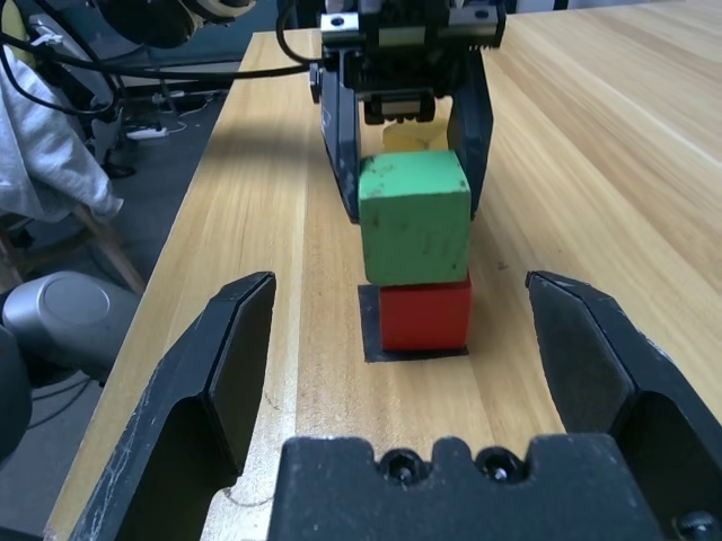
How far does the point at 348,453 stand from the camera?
61mm

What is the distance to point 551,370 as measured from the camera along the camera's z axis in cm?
10.6

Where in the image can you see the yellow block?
(415,135)

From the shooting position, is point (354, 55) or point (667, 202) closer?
point (354, 55)

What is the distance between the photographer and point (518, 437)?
17.3 cm

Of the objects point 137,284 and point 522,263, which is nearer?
point 522,263

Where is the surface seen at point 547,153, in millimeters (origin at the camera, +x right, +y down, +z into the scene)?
(151, -92, 348)

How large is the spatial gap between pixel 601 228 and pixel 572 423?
21.5 centimetres

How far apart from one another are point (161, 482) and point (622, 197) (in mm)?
320

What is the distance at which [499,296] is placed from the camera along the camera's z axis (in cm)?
23.4

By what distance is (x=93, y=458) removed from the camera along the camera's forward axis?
17.4 centimetres

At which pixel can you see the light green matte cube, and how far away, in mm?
(415, 220), 162 mm

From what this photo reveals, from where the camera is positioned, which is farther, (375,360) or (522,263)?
(522,263)

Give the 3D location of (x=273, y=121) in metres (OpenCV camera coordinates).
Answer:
(-0.077, -0.140, 0.415)

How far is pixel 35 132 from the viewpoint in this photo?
0.916 meters

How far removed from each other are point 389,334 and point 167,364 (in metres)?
0.131

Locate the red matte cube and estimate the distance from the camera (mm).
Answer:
(424, 317), 196 mm

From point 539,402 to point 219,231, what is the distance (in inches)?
8.28

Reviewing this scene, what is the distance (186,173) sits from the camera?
180.2 centimetres

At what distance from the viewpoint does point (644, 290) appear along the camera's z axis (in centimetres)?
23.1
